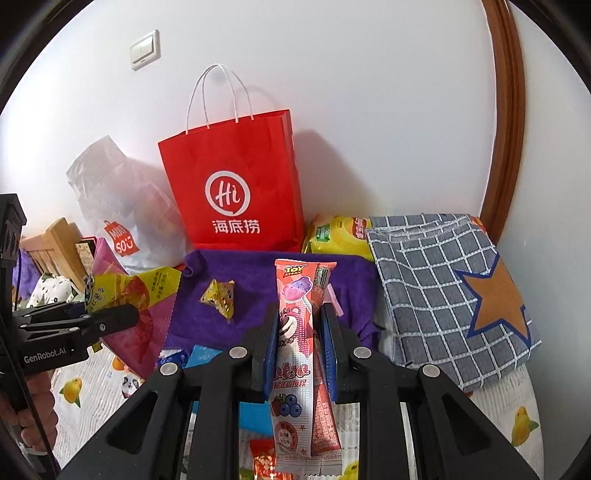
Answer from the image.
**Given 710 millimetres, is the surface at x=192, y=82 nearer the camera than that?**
Yes

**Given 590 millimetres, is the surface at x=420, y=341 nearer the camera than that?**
Yes

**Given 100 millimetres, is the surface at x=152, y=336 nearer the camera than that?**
No

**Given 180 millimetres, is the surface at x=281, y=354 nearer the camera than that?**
Yes

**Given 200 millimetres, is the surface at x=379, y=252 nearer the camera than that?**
No

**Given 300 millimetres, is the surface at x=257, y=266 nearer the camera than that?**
No

